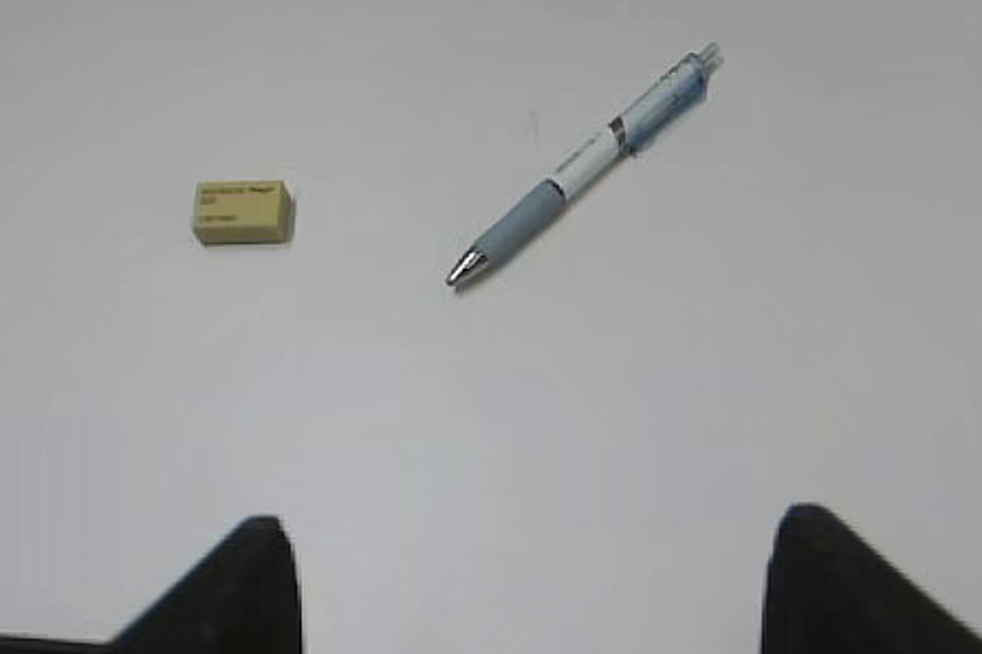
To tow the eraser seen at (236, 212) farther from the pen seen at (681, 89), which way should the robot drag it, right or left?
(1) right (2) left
(2)
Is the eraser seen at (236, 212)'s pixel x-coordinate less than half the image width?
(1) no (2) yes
(2)
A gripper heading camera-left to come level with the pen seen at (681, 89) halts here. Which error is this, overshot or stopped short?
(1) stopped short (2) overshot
(2)
